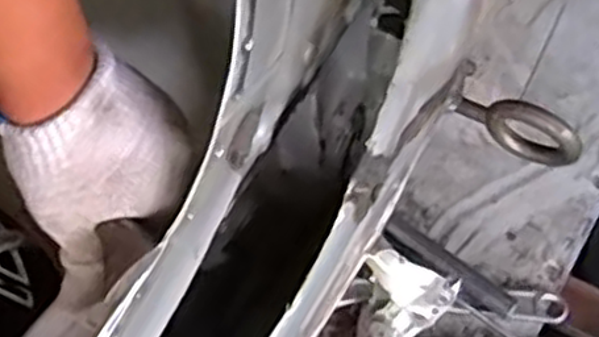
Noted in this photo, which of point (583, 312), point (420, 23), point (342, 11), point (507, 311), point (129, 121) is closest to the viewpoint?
point (420, 23)

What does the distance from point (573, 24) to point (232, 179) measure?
0.916 metres

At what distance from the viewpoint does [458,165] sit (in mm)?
1067

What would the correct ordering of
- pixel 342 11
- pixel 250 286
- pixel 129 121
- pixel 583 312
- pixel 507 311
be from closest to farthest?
1. pixel 129 121
2. pixel 342 11
3. pixel 250 286
4. pixel 507 311
5. pixel 583 312

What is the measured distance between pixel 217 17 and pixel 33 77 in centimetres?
24.0

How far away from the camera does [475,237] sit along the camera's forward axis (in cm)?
103.6

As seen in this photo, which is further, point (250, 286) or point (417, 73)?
point (250, 286)

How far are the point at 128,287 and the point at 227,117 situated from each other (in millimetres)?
99

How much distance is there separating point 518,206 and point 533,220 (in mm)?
28

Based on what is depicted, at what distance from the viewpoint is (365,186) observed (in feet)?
1.523

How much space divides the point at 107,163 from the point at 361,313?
0.571 m

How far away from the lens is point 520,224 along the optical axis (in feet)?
3.370

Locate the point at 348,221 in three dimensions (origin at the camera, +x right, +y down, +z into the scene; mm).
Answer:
(26, 29, 469)

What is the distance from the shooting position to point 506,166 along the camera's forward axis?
105.1cm

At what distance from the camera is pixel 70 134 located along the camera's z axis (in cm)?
43.0

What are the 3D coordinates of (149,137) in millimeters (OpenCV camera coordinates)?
(-80, -16, 452)

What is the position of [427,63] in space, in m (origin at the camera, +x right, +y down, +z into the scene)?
(0.063, -0.051, 0.420)

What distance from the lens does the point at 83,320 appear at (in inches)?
18.98

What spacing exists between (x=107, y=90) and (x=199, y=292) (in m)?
0.229

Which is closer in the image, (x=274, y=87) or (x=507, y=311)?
(x=274, y=87)

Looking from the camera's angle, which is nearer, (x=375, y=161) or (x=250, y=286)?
(x=375, y=161)

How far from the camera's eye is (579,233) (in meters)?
1.035

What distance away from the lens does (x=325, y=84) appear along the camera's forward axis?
0.665 m
